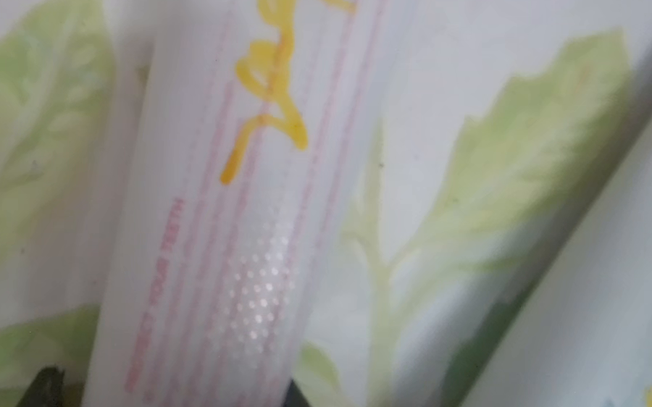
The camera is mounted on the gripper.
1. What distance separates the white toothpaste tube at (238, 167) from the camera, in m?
0.080 m
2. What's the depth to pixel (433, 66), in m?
0.102 m
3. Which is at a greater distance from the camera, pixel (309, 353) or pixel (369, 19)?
pixel (309, 353)
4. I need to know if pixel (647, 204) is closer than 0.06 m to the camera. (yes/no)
no
